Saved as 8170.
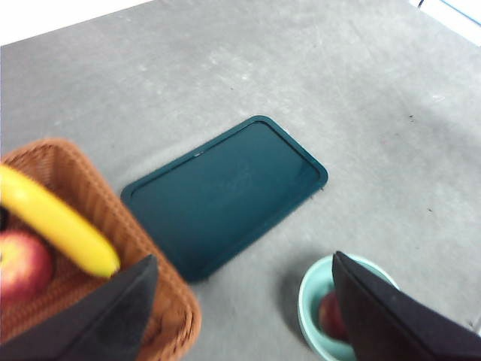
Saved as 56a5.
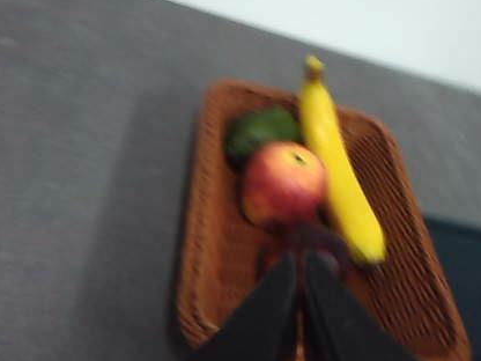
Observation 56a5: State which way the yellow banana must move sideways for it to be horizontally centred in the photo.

Left

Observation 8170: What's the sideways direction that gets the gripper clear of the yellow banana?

Right

